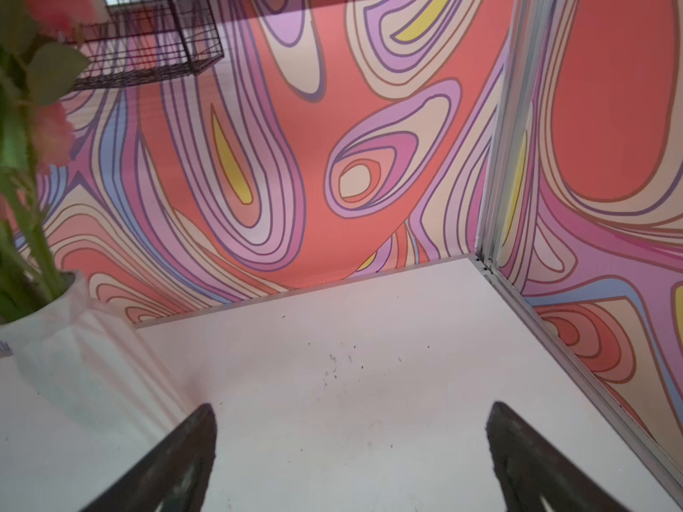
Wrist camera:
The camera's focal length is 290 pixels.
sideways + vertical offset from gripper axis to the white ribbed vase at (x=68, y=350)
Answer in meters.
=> You'd move 0.238 meters left and 0.087 meters down.
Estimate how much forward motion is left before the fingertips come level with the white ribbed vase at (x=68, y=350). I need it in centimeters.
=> About 11.8 centimeters.
